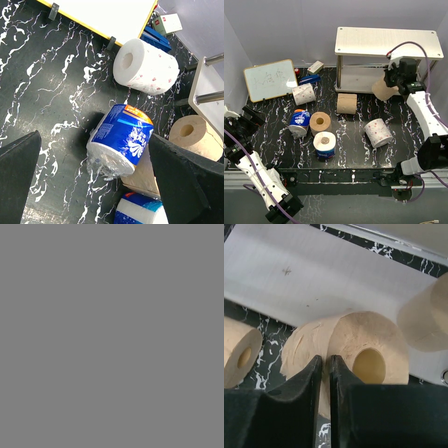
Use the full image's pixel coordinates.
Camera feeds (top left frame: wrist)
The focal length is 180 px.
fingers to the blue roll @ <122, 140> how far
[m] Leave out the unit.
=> 0.186
